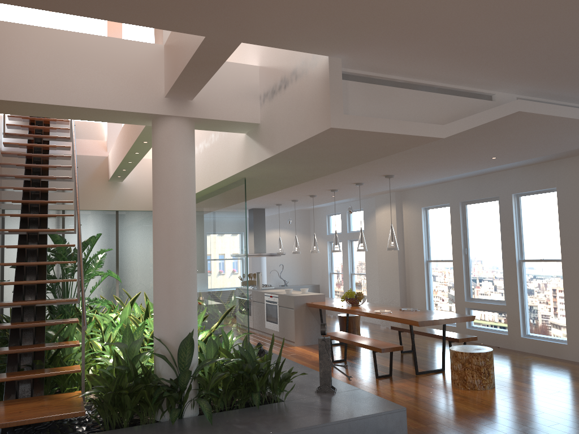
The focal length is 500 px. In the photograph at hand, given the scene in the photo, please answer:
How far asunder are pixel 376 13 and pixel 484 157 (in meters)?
3.49

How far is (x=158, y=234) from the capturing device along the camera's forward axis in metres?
3.72

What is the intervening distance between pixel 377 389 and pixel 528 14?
420cm

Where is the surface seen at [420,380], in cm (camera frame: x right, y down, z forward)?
(154, 192, 591)

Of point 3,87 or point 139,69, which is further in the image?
point 139,69

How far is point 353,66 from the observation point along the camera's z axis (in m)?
3.22

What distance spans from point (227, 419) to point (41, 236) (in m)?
2.93

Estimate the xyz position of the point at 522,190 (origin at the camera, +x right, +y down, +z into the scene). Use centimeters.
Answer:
(343, -39, 740)

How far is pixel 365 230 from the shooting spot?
36.4 ft

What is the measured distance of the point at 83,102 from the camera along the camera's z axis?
11.4 feet

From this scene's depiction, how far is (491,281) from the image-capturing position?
801cm

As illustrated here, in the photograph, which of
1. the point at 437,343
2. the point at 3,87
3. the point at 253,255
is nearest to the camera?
the point at 3,87

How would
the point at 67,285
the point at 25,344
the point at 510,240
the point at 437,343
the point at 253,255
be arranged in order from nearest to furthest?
the point at 25,344, the point at 67,285, the point at 510,240, the point at 437,343, the point at 253,255

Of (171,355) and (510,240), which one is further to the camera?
(510,240)

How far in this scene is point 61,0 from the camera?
230 cm

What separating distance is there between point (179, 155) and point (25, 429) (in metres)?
2.20

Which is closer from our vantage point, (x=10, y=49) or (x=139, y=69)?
(x=10, y=49)

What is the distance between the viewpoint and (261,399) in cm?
394

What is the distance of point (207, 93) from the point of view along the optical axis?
387 cm

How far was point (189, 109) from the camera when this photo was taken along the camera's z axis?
380cm

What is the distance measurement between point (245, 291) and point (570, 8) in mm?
3389

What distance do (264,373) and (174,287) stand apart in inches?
37.1

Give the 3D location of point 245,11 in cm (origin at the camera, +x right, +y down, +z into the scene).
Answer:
(-22, -101, 245)
